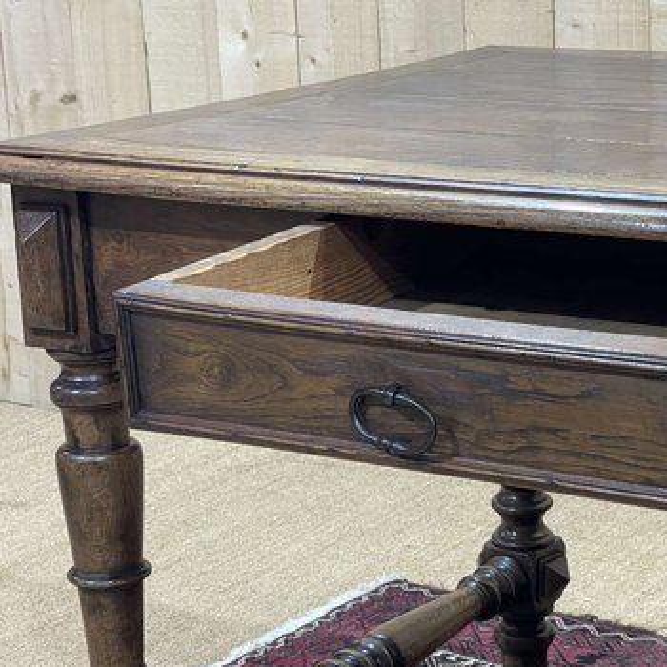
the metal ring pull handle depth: 2.2 m
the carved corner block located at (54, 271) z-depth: 2.6 m
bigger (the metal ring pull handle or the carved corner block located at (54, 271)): The carved corner block
